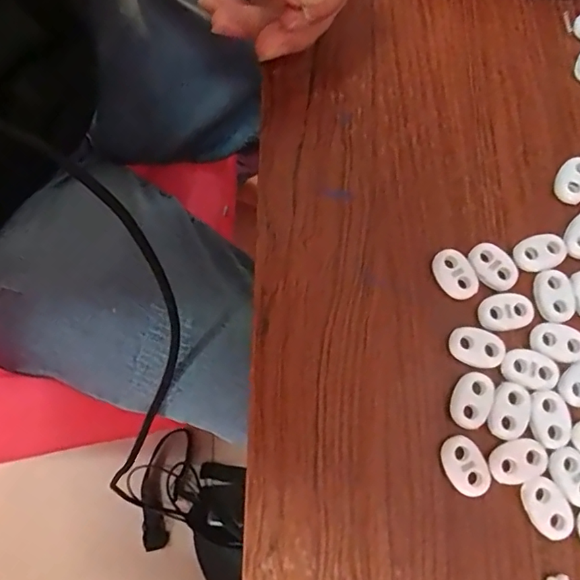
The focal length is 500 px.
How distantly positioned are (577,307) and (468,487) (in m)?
0.089

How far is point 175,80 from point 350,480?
33.7 cm

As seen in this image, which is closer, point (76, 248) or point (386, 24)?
point (386, 24)

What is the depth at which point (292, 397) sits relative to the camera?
0.673ft

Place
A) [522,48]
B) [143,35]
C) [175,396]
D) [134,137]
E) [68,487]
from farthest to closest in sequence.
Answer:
1. [68,487]
2. [134,137]
3. [143,35]
4. [175,396]
5. [522,48]

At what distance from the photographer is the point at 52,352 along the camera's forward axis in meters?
0.329

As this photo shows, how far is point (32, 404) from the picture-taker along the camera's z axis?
0.319 metres

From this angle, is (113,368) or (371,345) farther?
(113,368)

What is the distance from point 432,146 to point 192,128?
25.3 cm

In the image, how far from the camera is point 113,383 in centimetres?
33.5

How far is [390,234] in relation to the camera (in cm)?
22.1

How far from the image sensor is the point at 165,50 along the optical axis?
15.20 inches

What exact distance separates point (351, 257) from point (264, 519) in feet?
0.371

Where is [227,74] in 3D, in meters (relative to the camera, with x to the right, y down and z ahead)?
(-0.050, -0.173, 0.394)

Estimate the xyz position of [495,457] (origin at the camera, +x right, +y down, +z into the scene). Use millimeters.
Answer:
(81, 66, 194)

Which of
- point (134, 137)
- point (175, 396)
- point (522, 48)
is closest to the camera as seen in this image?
point (522, 48)

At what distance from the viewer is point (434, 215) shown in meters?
0.221

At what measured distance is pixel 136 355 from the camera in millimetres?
326

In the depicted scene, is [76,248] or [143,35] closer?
[76,248]

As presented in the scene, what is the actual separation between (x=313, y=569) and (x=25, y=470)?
63.5cm

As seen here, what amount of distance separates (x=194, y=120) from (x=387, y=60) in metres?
0.221

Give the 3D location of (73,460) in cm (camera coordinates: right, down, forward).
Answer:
(-29.8, 23.5, 69.8)

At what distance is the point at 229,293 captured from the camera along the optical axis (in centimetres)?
34.2
